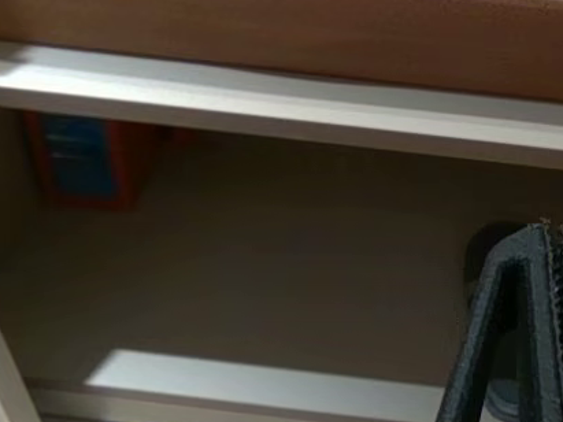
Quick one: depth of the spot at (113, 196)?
111.4 centimetres
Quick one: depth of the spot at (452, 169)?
112.5 centimetres
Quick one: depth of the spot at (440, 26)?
63.7 centimetres
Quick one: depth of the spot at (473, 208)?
107.1 centimetres
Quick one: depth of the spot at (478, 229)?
104.8 centimetres
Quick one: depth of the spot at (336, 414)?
89.0 centimetres
